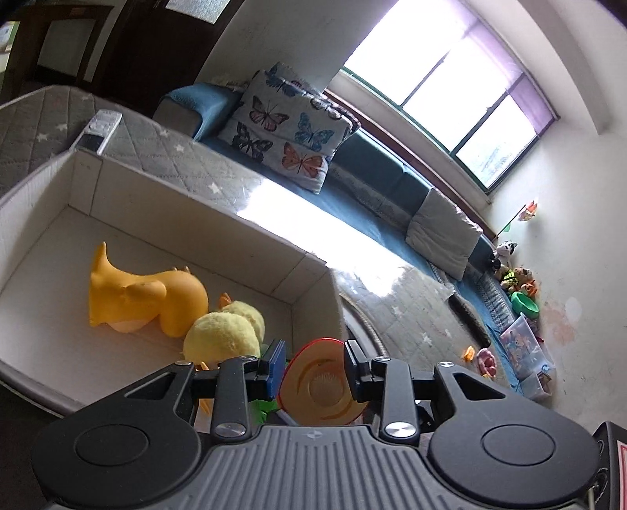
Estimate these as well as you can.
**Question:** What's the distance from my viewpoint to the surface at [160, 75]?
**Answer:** 148.3 centimetres.

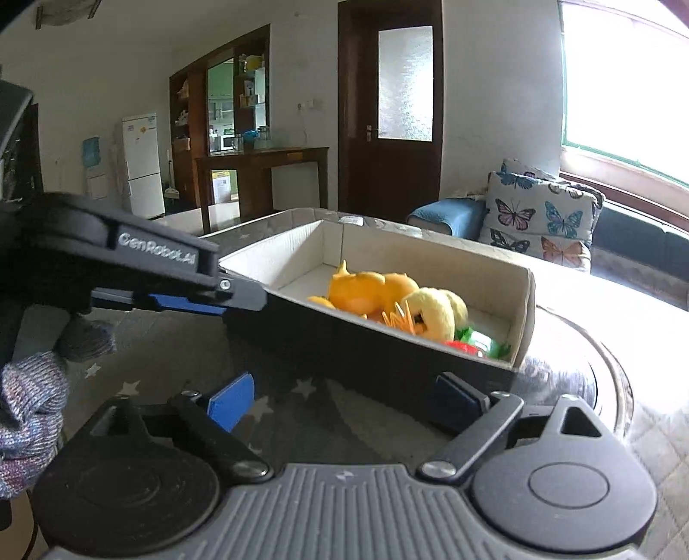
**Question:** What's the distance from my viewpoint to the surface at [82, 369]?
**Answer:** 23.9 centimetres.

